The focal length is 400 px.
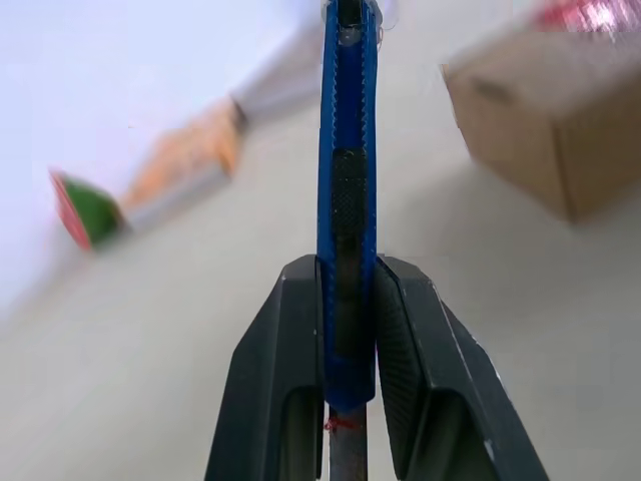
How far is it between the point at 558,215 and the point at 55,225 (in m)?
0.59

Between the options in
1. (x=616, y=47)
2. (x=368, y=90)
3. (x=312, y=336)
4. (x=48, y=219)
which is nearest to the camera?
(x=312, y=336)

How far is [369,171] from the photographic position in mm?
90

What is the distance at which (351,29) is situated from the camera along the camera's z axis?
3.83 inches

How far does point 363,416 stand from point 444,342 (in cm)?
3.4

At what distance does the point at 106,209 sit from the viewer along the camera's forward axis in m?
0.56

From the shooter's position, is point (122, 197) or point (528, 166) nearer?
point (528, 166)

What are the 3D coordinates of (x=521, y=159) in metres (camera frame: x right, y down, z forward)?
(0.110, -0.045, 0.214)

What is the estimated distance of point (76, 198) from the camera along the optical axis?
533mm

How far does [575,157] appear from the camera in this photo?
179 millimetres

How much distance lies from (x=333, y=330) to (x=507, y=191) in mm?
191

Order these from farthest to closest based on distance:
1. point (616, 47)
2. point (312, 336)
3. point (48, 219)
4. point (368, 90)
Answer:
1. point (48, 219)
2. point (616, 47)
3. point (368, 90)
4. point (312, 336)

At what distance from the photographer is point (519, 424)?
0.186ft

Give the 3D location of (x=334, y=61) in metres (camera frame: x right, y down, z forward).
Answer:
(0.003, -0.044, 0.095)

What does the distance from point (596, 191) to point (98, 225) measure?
0.58m

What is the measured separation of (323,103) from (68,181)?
0.56 metres

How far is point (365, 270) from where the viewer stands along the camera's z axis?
85 mm

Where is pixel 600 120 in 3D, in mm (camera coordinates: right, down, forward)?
(123, -53, 171)

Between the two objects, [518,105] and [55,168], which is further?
[55,168]

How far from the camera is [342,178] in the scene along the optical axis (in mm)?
89

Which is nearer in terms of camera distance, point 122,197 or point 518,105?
point 518,105

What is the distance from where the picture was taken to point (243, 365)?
63 millimetres

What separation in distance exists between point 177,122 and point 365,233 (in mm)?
621
